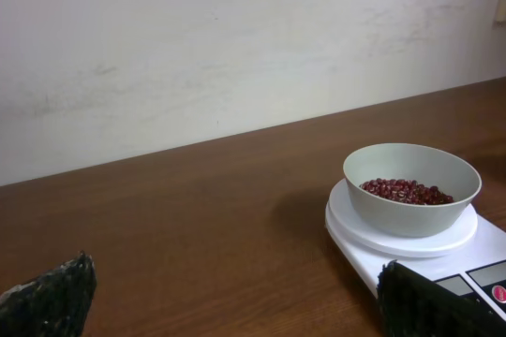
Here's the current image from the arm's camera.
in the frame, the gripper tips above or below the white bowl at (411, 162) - below
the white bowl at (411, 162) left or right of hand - right
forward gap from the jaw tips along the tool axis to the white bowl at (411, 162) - 243 millimetres
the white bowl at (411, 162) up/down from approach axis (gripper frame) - down 72 millimetres
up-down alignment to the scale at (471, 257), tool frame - down 122 millimetres
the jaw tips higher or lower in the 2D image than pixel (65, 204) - lower
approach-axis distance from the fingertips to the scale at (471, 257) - 142 millimetres
